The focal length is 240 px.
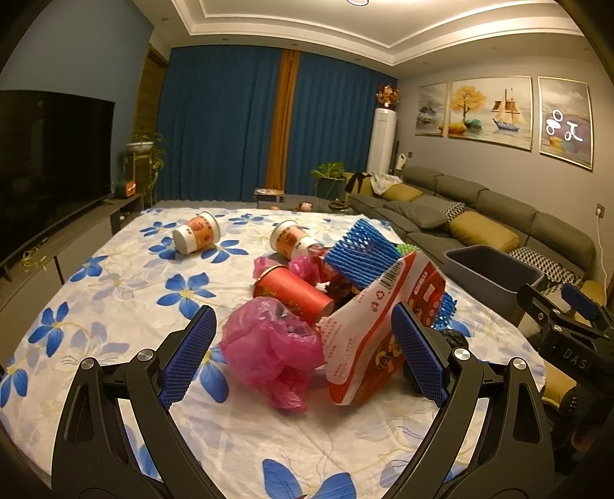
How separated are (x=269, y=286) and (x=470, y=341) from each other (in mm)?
316

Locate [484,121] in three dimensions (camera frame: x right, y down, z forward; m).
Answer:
(1.899, -1.302, 1.654)

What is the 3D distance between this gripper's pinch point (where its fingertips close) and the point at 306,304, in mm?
130

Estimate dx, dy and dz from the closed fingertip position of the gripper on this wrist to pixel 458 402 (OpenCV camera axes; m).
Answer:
(0.045, 0.011, -0.086)

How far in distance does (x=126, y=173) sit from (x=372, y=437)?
2.603 meters

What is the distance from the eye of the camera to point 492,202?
1.566 metres

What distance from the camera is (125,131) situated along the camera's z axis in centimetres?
168.9

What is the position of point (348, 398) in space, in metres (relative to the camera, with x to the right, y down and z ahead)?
(0.038, 0.131, 0.165)

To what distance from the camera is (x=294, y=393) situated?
0.583 ft

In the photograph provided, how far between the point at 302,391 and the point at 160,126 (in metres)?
3.650

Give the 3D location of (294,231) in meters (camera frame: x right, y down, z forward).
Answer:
(-0.017, -0.024, 0.433)

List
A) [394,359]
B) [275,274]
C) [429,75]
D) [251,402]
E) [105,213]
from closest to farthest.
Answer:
[251,402]
[394,359]
[275,274]
[105,213]
[429,75]

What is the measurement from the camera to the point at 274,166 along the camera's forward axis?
3.230m

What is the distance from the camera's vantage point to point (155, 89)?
7.089 ft

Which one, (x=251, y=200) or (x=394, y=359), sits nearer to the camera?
(x=394, y=359)

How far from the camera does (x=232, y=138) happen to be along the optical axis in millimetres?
2940

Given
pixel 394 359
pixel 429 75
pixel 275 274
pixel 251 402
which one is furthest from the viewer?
pixel 429 75

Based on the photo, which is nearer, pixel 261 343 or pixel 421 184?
pixel 261 343

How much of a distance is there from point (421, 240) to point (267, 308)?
1648 millimetres

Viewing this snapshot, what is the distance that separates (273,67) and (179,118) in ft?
4.977

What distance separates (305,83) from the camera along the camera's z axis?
9.278ft

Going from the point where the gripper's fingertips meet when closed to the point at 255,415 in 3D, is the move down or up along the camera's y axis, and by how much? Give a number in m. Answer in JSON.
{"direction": "down", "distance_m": 0.117}

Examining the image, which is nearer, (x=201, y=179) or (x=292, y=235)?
(x=292, y=235)

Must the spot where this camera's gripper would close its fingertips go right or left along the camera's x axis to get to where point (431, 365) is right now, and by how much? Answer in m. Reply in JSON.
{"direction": "right", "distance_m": 0.046}

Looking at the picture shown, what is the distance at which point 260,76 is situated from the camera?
2653 millimetres

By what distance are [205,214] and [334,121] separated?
330.3 centimetres

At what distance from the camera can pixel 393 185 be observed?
2.661m
